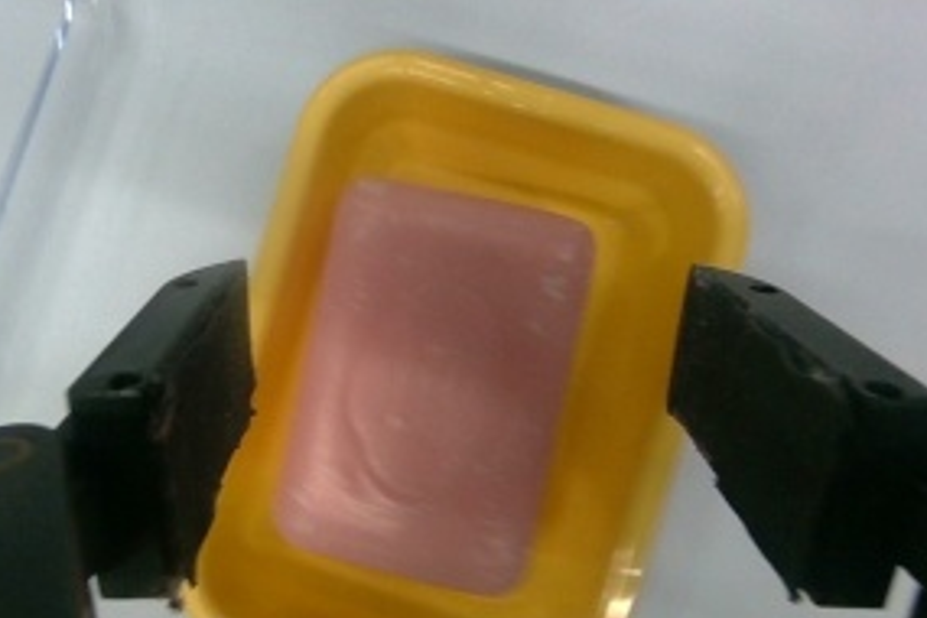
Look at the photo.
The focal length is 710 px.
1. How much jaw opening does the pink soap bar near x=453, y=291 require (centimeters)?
4.9
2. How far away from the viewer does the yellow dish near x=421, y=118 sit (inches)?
6.0
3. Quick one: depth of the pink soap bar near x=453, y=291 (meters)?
0.134
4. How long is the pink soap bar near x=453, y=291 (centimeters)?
7.4
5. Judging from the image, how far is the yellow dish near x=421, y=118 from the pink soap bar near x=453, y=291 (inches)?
1.7
